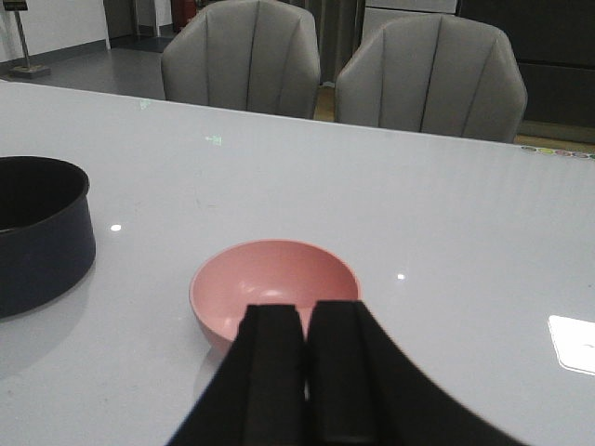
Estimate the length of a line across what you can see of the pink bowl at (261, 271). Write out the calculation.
Physical size ≈ 13.1 cm
Edges: (192, 307), (351, 270)
Size in pixels = sqrt((351 - 192)^2 + (307 - 270)^2) = 163 px
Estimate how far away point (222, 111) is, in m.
0.930
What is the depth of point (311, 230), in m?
0.547
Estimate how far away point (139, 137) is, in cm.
78.8
